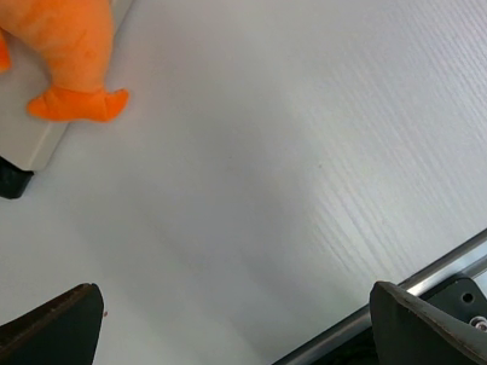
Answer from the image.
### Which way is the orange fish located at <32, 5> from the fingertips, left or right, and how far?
Left 4.1 inches

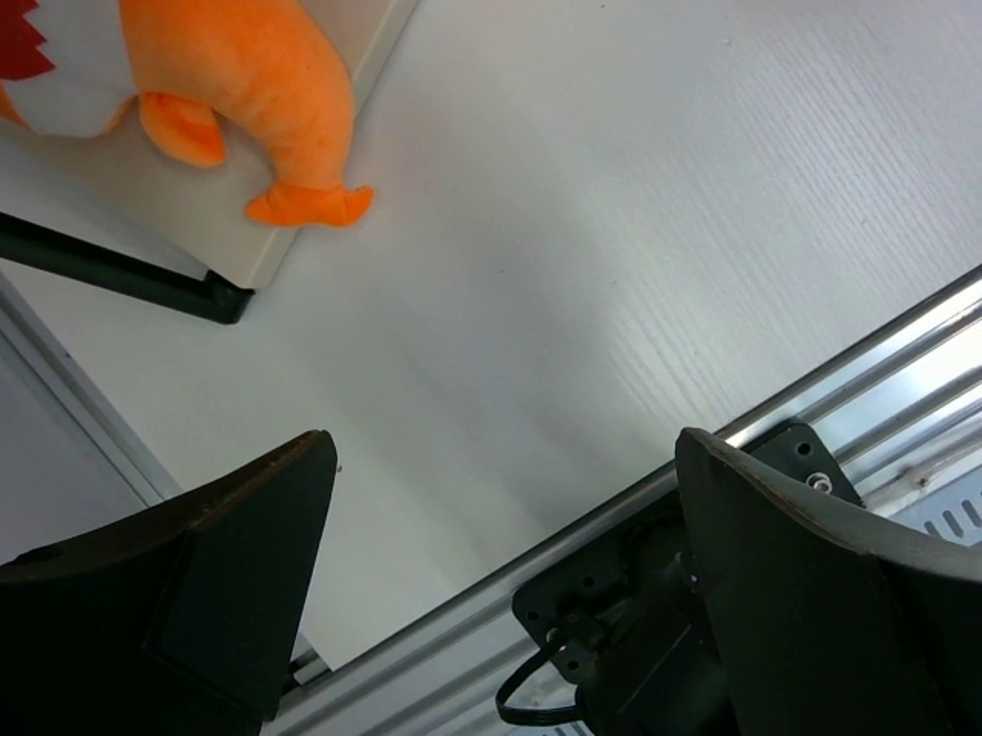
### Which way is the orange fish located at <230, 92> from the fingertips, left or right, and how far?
Left 4.5 inches

